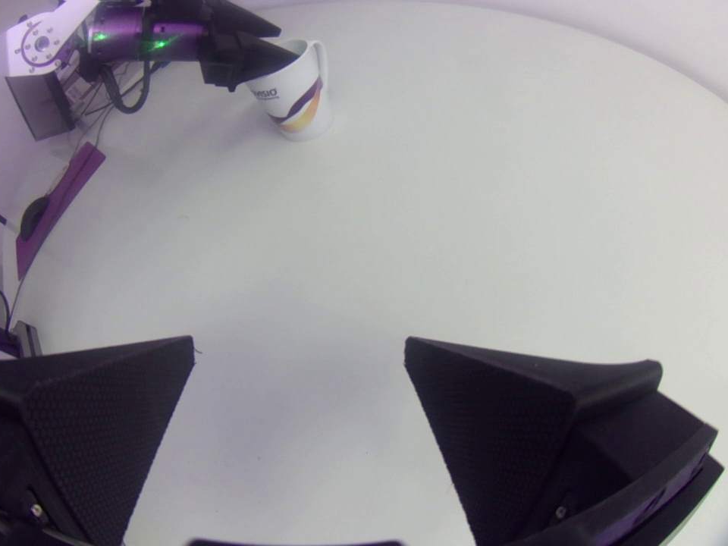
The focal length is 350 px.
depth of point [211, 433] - 10 in
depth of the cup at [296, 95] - 13 in
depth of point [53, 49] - 6 in
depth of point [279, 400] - 10 in
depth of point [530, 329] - 9 in
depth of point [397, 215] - 12 in
